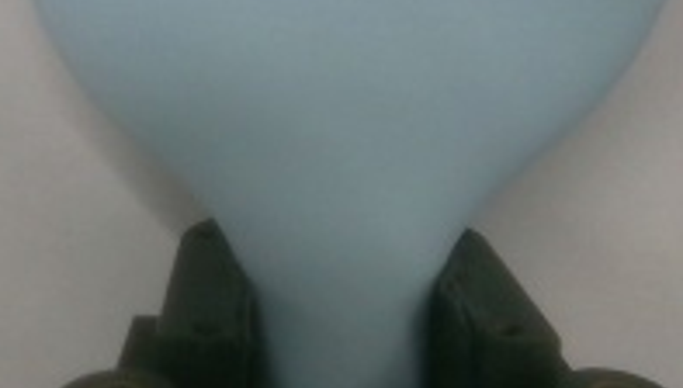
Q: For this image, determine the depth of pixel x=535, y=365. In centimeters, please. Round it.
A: Somewhere near 7 cm.
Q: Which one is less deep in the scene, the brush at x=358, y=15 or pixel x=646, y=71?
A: Pretty sure it's the brush at x=358, y=15.
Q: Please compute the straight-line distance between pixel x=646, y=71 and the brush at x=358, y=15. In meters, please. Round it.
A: Just about 0.06 m.
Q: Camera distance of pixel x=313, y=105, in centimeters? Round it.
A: It's 8 cm away.
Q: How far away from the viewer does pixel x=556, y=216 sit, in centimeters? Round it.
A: 11 cm, roughly.
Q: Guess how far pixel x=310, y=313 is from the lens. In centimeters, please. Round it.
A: Somewhere near 8 cm.
